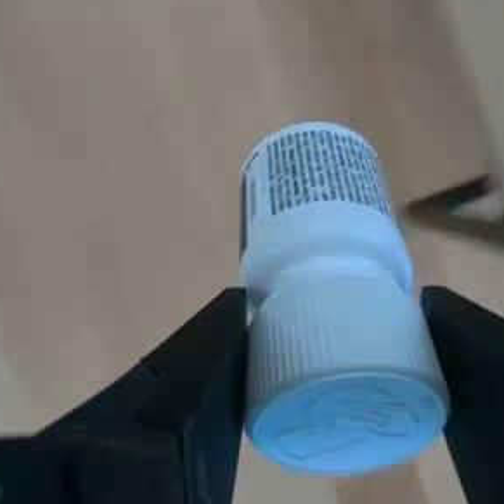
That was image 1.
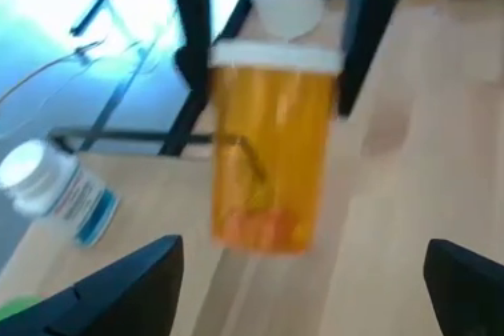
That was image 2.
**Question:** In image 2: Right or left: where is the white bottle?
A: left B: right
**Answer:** A

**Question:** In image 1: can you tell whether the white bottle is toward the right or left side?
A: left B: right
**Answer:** B

